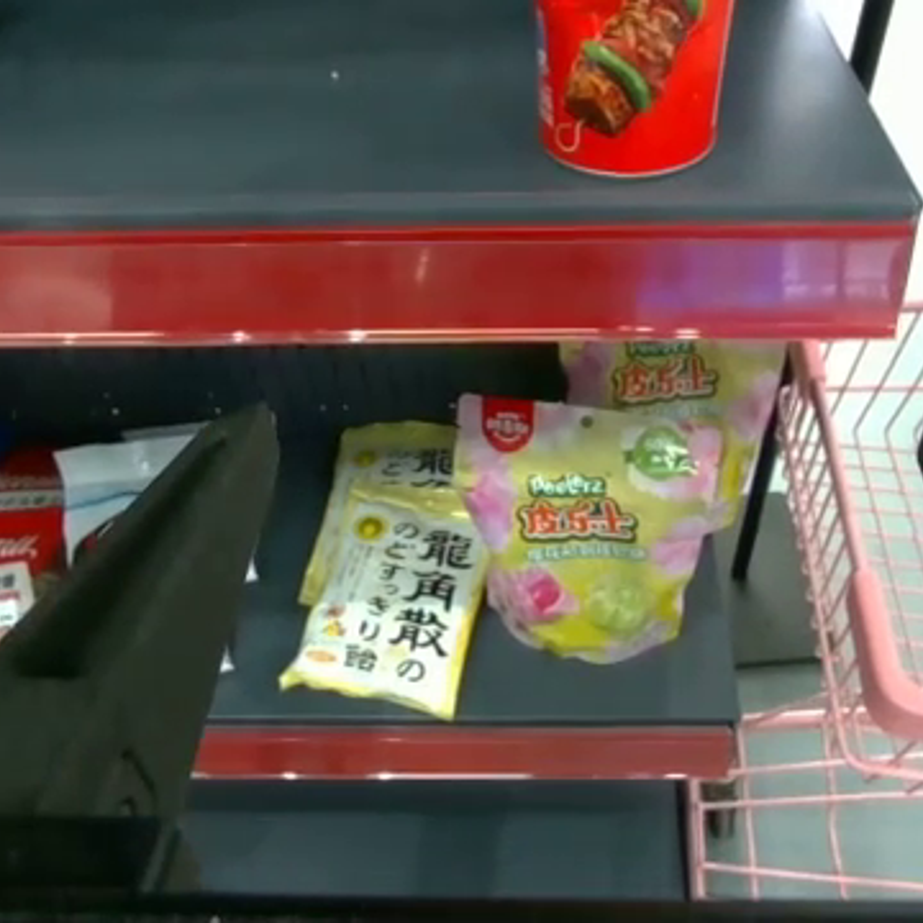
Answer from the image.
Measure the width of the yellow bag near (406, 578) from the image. 4.7 inches
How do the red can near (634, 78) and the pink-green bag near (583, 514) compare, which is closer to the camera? The red can
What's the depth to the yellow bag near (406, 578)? 26.3 inches
